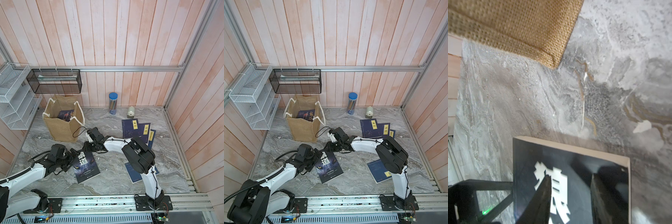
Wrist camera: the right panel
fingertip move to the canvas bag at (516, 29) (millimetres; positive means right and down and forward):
[-47, -98, 56]
